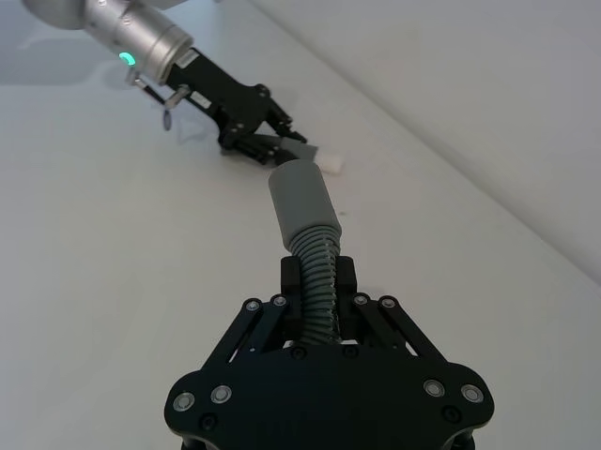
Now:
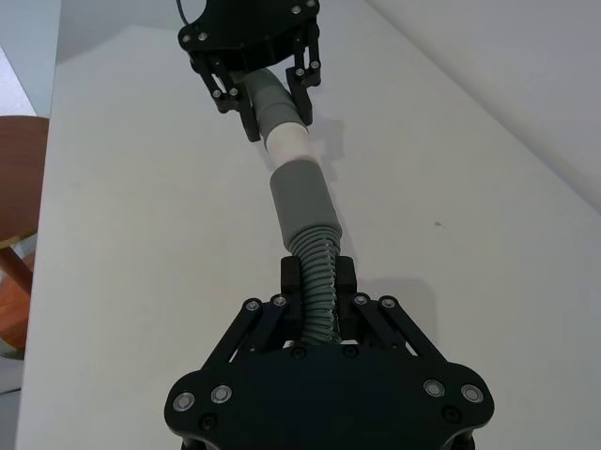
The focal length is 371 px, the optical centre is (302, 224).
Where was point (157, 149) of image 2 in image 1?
[54, 166]
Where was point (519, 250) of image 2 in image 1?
[413, 228]
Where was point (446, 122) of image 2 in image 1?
[344, 120]
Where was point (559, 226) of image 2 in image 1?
[445, 203]
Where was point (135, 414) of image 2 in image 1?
[40, 435]
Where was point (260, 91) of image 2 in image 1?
moved
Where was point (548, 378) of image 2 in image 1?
[441, 334]
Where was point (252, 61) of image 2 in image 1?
moved
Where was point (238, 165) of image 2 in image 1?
[142, 175]
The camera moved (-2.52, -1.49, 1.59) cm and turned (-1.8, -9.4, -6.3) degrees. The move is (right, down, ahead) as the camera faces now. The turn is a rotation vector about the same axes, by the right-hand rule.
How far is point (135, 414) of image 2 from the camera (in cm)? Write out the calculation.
Match in image 1: (40, 435)
Lens distortion: small
With the camera's turn undone = (40, 435) rotated by (1.8, 9.4, 6.3) degrees = (108, 377)
Parallax in y = 377 − 414 = -37 px
Pixels from centre = 377 − 224 = 153 px
Depth = (focal length × move down − pixels from centre × move ahead) ÷ parallax = (371 × (-1.49) − 153 × 1.59) ÷ (-37) = (-552.79 − 243.27) ÷ (-37) = -796.06 ÷ (-37) = 21.5 cm
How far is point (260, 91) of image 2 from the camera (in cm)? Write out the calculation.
Match in image 1: it moved, so can't triangulate
Depth ≈ 22.1 cm
